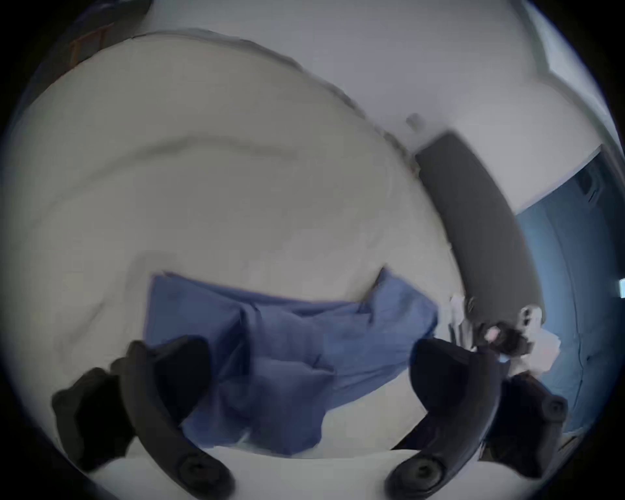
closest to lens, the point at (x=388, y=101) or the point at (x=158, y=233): point at (x=158, y=233)
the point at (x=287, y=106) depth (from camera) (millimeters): 386
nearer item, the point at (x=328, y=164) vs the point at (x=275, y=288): point at (x=275, y=288)
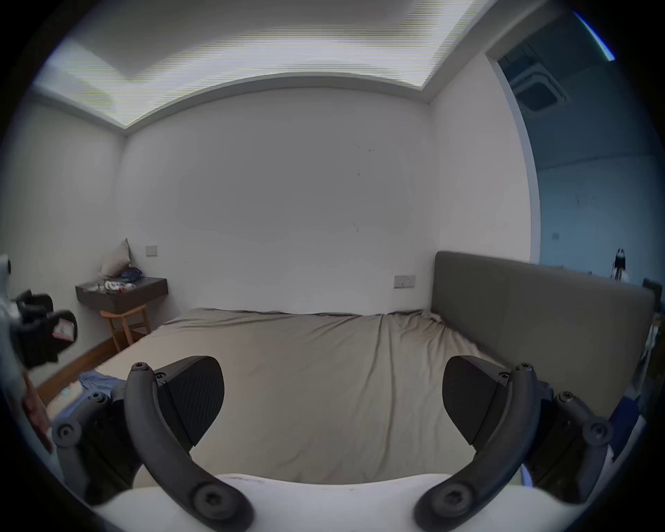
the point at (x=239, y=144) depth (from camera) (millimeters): 1221
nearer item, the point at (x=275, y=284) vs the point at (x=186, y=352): point at (x=186, y=352)
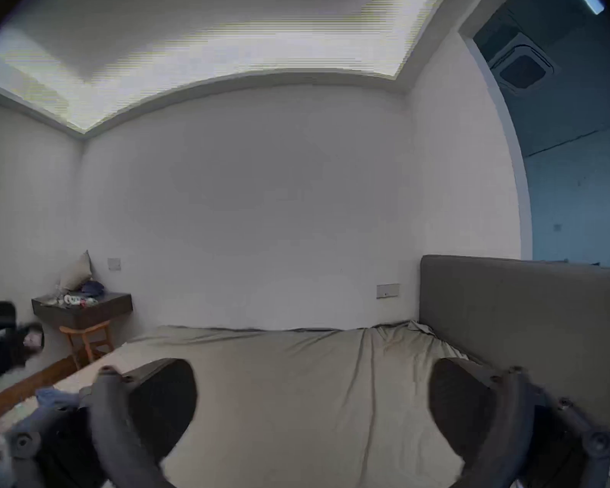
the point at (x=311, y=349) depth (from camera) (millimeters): 1113
